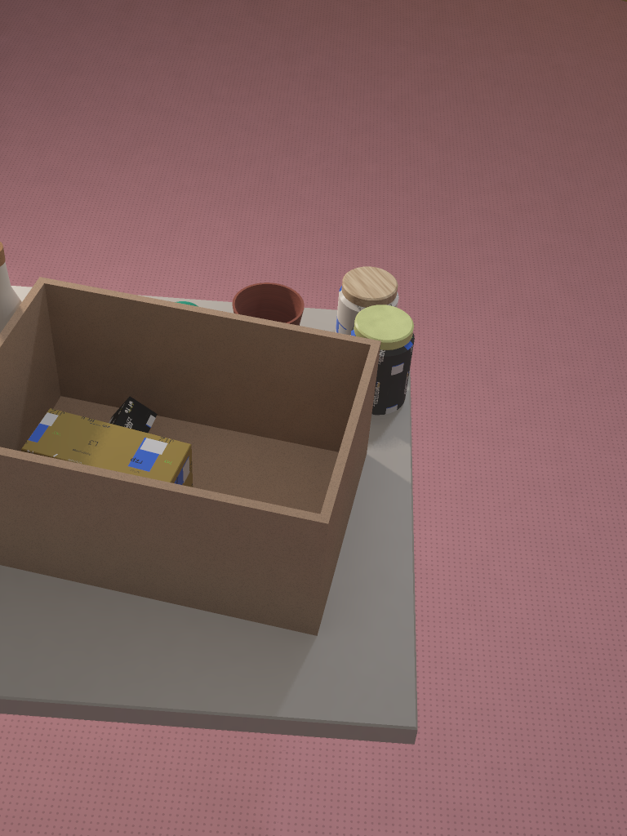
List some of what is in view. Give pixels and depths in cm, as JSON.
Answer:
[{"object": "jar", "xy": [391, 353], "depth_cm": 122.9}]

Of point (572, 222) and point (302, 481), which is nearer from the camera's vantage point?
point (302, 481)

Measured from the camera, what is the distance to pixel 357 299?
1311 mm

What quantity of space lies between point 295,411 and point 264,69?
2.656m

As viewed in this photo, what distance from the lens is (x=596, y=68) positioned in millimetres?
3752

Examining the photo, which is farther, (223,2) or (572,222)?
(223,2)

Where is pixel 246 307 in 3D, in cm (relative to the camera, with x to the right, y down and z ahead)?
(-8.3, -13.8, 134.8)

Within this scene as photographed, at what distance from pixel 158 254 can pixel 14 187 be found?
0.517 m

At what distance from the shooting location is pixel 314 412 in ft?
3.983

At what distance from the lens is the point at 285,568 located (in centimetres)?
100.7

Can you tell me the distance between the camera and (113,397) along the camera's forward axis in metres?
1.272

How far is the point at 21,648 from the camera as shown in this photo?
3.410ft

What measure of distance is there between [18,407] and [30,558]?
176 mm

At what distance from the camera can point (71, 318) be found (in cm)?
120.1

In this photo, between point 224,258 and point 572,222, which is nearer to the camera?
point 224,258

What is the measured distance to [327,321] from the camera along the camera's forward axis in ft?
4.673

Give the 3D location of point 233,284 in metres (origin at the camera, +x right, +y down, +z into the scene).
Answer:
(-0.203, -0.340, 2.754)

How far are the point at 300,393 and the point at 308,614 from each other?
26.5 cm
